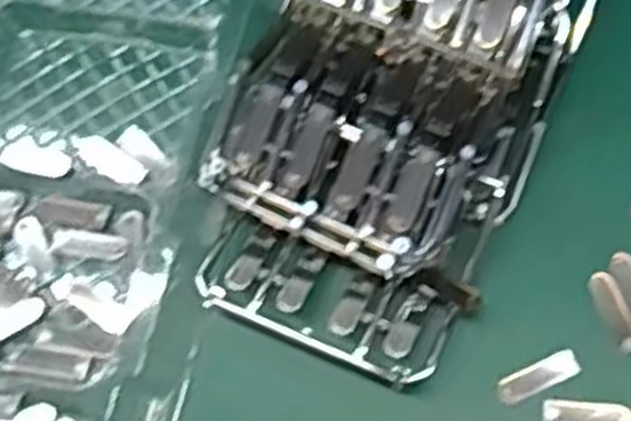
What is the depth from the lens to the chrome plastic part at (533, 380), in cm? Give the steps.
Edge pixels: (497, 397), (577, 360)
Real span across the line of sight ≈ 2.9 cm
Span in pixels = √((577 - 497)² + (397 - 360)²) = 88 px
Focal length ≈ 880 px
Depth = focal length · real span / span in pixels = 880 · 2.9 / 88 = 29.0 cm
